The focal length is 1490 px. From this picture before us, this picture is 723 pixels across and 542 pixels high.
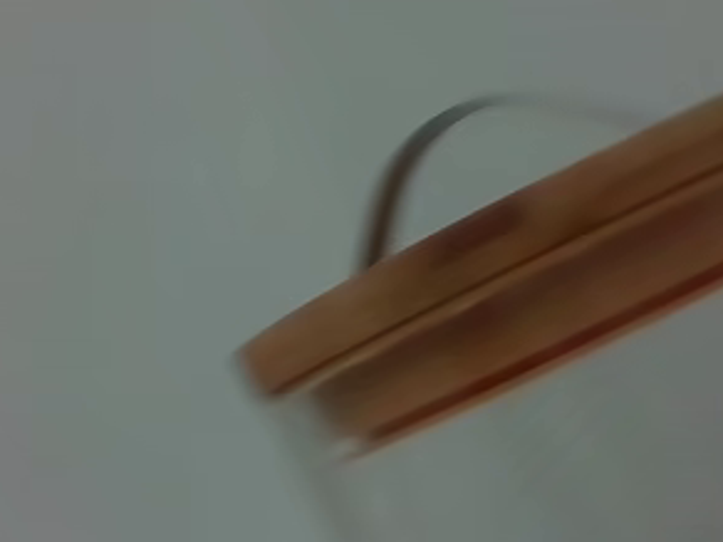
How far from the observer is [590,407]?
1.225 feet

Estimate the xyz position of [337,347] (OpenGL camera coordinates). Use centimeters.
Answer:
(-0.5, -1.5, -30.0)

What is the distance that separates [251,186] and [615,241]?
6.31 inches

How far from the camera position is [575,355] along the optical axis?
29.4 centimetres

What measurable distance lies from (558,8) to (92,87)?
15.1 centimetres

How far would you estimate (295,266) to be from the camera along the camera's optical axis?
1.379 ft

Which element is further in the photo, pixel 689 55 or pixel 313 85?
pixel 313 85

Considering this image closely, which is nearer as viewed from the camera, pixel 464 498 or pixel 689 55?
pixel 689 55

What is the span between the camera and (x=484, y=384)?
0.30 m

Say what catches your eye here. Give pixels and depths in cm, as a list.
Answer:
- wooden lid [548, 251]: 28.1 cm

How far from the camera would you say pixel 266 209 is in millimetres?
421

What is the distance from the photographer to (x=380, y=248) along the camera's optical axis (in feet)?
1.31

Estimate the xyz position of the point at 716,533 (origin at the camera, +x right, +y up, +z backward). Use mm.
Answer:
(87, -64, -365)

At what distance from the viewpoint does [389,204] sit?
1.298 feet

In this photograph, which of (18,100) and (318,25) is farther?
(18,100)

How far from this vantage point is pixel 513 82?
37.0cm

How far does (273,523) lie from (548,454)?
122 mm
